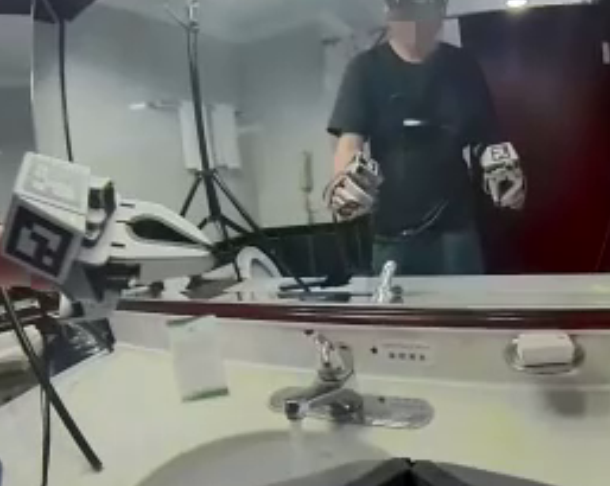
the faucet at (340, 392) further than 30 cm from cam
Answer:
yes
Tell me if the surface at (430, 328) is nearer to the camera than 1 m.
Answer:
yes
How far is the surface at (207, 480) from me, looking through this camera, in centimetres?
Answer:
The surface at (207, 480) sits about 46.4 cm away.
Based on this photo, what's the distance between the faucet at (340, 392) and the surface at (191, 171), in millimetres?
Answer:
Best guess: 1718 mm.
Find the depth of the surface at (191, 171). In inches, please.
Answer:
Its depth is about 77.1 in.
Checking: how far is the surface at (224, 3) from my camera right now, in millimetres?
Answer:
I'd say 1893 mm.
